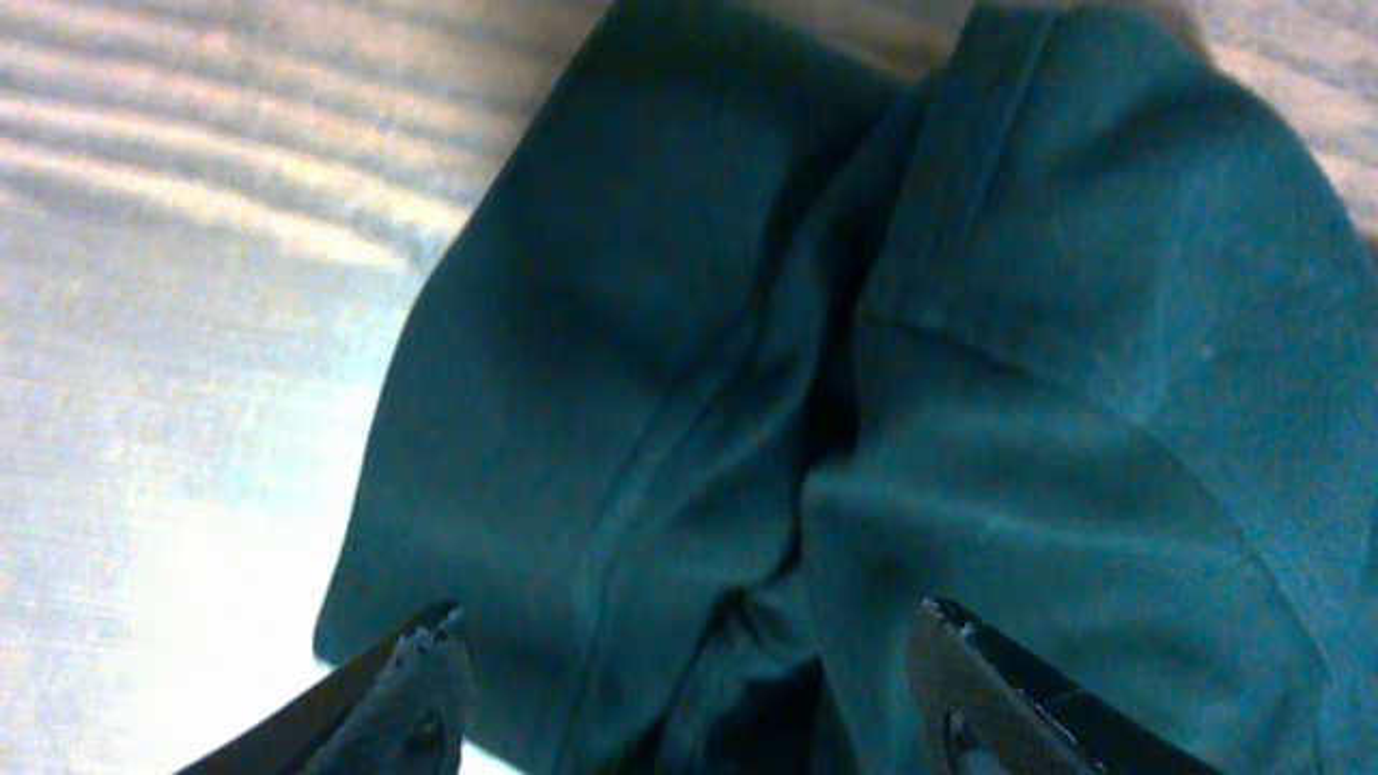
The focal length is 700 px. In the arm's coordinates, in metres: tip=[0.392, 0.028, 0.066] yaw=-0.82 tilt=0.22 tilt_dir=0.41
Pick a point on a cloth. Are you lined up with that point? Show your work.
Cloth: pixel (873, 343)
Going straight down, the gripper lands at: (668, 475)
Offset right in the image ≈ 0.044 m
Offset up in the image ≈ 0.029 m
Image right, in the arm's axes = (cos(yaw), sin(yaw)) = (cos(-0.82), sin(-0.82)) = (0.682, -0.731)
Image up, in the arm's axes = (-sin(yaw), cos(yaw)) = (0.731, 0.682)
Move = offset right × image right + offset up × image up = 0.044 × (0.682, -0.731) + 0.029 × (0.731, 0.682) = (0.051, -0.012) m
Goal = tip + move = (0.392, 0.028) + (0.051, -0.012) = (0.443, 0.016) m
Length of the move = √(0.051² + (-0.012)²) = 0.052 m
Lined up (within 0.02 m)? 0.052 ≥ 0.02, so no
